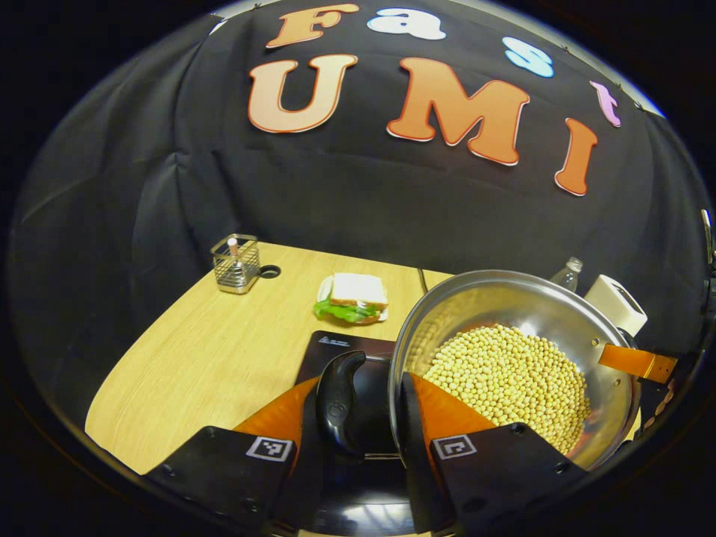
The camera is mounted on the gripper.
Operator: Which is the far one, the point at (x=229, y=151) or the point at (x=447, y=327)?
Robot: point at (x=229, y=151)
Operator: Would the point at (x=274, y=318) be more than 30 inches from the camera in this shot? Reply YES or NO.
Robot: NO.
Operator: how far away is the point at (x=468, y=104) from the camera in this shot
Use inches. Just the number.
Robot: 15.5
